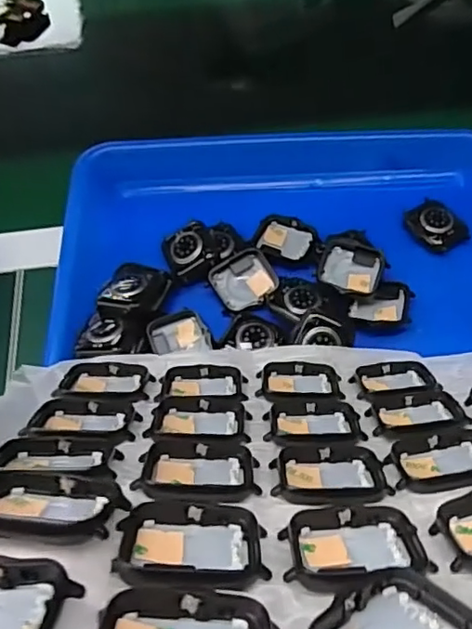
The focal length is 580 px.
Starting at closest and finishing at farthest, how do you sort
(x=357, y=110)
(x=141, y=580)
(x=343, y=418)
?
(x=141, y=580) → (x=343, y=418) → (x=357, y=110)

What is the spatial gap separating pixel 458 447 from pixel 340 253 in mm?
186

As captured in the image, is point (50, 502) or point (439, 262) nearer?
point (50, 502)

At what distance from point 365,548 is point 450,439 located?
8.1cm

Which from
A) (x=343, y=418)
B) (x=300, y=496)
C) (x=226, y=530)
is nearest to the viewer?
(x=226, y=530)

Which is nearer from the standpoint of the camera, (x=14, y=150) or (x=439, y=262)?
(x=439, y=262)

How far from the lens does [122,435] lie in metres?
0.260

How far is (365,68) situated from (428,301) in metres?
0.748

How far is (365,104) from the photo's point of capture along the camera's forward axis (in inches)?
41.94

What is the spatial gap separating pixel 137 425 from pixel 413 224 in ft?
0.829

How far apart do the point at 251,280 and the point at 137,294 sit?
7.7 cm

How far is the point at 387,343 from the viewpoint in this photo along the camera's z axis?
369 mm

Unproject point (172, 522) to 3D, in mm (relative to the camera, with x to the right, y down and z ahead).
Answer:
(-21, 70, 193)

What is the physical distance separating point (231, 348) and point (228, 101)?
34.50 inches

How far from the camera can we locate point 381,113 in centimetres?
106.6

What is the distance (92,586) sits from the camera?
0.152 m

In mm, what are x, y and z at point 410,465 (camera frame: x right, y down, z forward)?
(76, 65, 239)

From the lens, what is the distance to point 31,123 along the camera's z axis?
1.888 m

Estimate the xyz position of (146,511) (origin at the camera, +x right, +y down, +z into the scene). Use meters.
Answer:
(-0.029, 0.066, 0.192)

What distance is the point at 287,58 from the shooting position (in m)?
1.040

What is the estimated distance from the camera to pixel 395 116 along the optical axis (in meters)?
1.060

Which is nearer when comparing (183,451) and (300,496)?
(300,496)

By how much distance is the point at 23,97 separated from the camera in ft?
6.052
